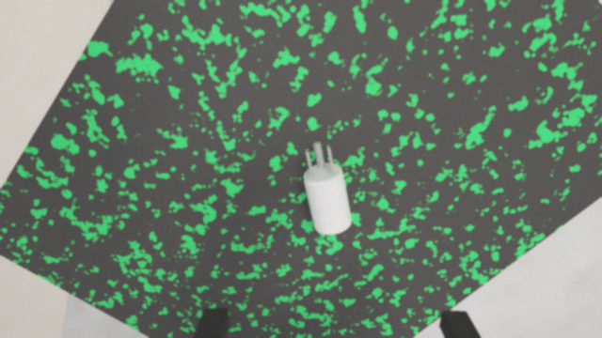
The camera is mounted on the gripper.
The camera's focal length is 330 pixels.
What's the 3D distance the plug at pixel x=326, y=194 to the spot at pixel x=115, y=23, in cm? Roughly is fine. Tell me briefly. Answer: The distance is about 16 centimeters.
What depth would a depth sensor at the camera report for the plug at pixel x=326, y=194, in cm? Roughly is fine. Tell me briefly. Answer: The depth is 19 centimeters.
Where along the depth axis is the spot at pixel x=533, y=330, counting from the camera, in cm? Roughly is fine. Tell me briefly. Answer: Around 28 centimeters.
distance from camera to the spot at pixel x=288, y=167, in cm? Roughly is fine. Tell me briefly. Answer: About 22 centimeters from the camera.
